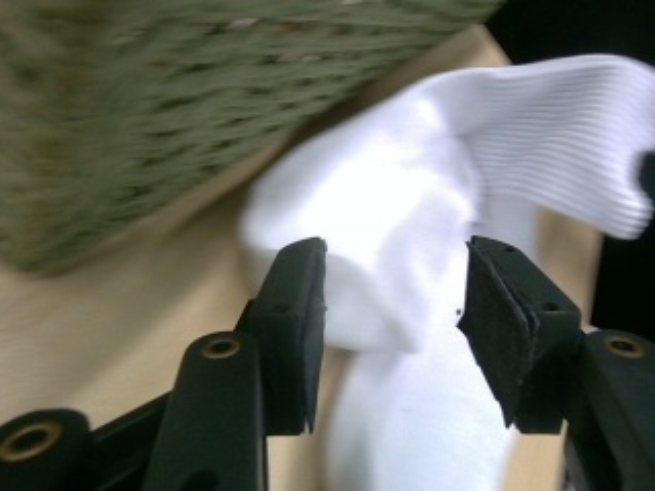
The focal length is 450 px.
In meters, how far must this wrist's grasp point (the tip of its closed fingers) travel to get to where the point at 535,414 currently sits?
0.049

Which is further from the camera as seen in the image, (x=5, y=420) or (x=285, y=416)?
(x=5, y=420)

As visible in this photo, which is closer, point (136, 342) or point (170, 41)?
point (170, 41)

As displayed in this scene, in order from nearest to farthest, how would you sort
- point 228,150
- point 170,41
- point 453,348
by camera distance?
point 170,41 → point 228,150 → point 453,348

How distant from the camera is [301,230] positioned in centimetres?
13.0

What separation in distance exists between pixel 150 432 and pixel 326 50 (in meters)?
0.104

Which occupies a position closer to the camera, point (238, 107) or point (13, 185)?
point (13, 185)

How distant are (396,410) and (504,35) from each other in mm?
361

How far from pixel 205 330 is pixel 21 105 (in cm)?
7.9

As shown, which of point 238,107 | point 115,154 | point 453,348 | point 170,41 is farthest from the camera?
point 453,348

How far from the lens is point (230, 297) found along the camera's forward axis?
0.452ft

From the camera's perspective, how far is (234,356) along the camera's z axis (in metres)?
0.065

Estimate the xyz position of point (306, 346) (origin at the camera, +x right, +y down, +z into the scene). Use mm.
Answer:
(-3, 17, 73)

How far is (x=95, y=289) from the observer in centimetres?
11.7

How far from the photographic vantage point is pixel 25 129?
0.221ft

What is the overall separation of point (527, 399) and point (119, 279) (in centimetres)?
10.2

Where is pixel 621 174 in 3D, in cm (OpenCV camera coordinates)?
(12.4, -3.0, 17.9)

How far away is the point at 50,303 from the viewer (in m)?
0.110

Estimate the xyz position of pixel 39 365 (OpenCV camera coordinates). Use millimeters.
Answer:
(-65, 27, 104)

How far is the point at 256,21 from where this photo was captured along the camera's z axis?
0.079m

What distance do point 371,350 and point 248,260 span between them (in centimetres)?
5.3

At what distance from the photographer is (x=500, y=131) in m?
0.205

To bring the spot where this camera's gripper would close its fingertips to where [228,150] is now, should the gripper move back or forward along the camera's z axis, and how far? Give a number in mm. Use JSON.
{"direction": "forward", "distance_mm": 25}

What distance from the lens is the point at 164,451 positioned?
5.0cm

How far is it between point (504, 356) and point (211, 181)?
109 mm

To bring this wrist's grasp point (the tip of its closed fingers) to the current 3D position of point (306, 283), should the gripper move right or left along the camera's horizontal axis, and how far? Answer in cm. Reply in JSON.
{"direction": "left", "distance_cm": 2.0}

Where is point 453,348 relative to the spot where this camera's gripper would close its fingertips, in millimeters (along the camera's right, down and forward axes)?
(37, 37, 74)
